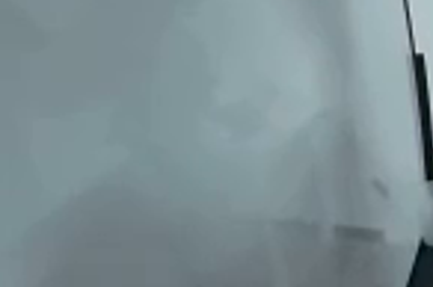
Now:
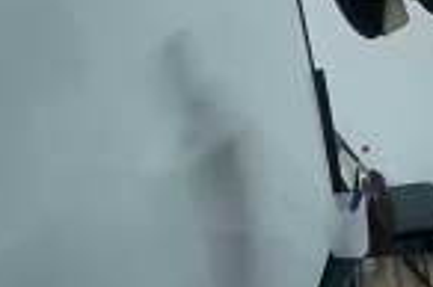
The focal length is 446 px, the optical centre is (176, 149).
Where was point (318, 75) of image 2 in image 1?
[418, 59]
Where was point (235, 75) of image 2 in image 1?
[358, 52]
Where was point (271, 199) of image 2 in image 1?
[381, 179]
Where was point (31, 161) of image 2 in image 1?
[214, 113]
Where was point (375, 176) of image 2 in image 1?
out of view
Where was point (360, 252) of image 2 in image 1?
out of view
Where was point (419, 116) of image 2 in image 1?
out of view
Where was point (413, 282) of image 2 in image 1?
out of view
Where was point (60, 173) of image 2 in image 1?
[234, 128]
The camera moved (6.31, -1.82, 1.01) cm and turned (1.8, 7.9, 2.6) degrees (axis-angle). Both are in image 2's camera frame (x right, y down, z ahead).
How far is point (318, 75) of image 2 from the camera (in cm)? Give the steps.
Match in image 1: (418, 59)
Lens distortion: too large to triangulate
Depth ≈ 79.3 cm
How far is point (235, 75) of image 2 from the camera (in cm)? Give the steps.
Match in image 1: (358, 52)
Lens distortion: too large to triangulate
Depth ≈ 47.6 cm
